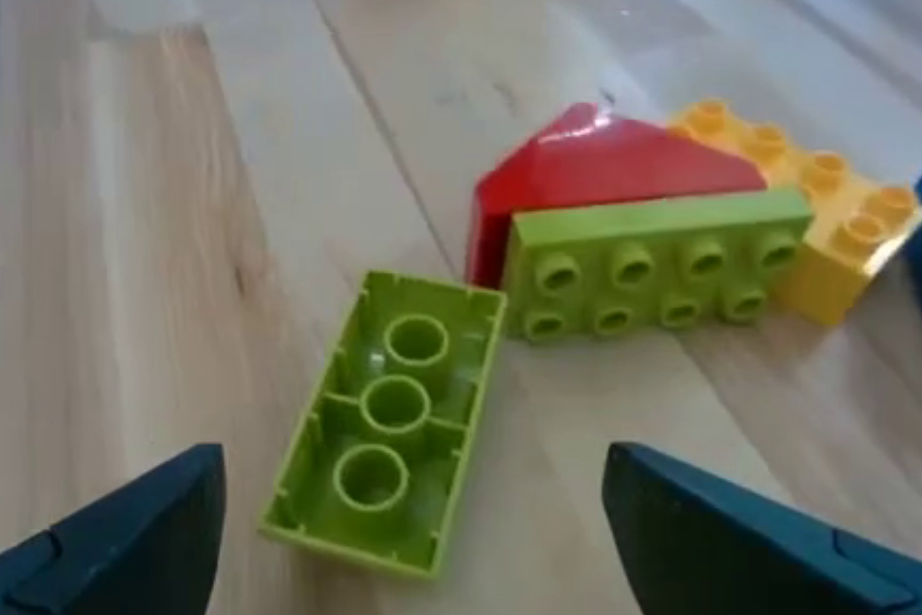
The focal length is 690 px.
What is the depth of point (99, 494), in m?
0.148
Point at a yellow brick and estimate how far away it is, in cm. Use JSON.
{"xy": [867, 214], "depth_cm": 15.8}
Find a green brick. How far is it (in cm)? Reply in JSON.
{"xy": [374, 468], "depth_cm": 12.8}
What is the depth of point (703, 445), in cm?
15.0
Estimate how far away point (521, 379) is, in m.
0.162
